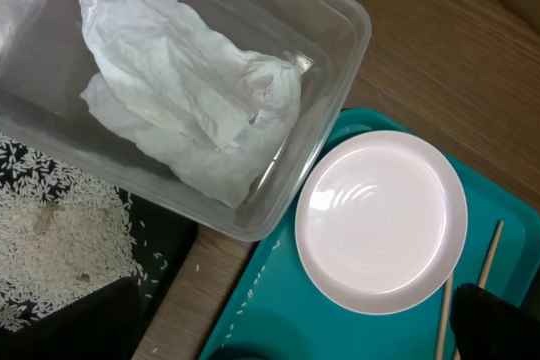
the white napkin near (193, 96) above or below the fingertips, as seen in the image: above
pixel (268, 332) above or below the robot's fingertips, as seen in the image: below
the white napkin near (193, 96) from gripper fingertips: 0.200 m
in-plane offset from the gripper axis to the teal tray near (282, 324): 0.016 m to the left / 0.208 m down
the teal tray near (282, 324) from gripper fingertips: 0.265 m
